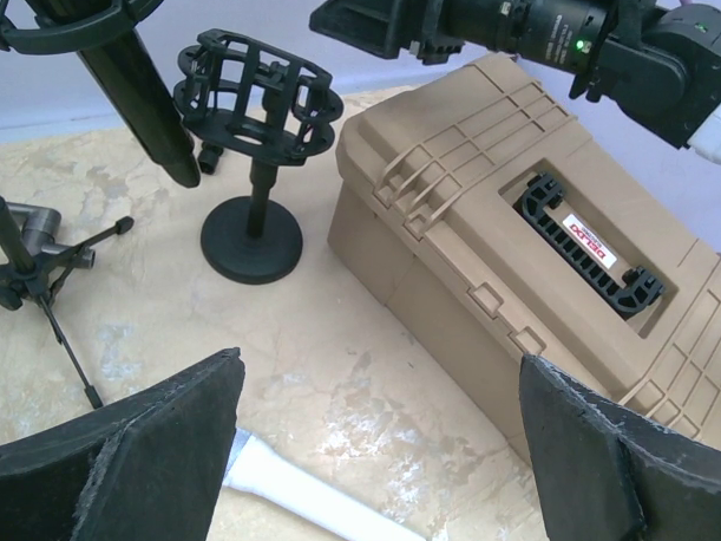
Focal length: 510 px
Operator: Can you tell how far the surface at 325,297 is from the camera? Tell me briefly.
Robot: The estimated depth of the surface at 325,297 from the camera is 57.5 cm.
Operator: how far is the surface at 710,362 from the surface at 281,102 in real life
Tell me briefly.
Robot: The Euclidean distance from the surface at 281,102 to the surface at 710,362 measures 39.2 cm.
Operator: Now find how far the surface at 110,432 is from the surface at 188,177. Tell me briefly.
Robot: The distance from the surface at 188,177 to the surface at 110,432 is 30.8 cm.
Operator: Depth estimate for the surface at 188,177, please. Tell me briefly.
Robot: Measured from the camera, the surface at 188,177 is 37.0 cm away.
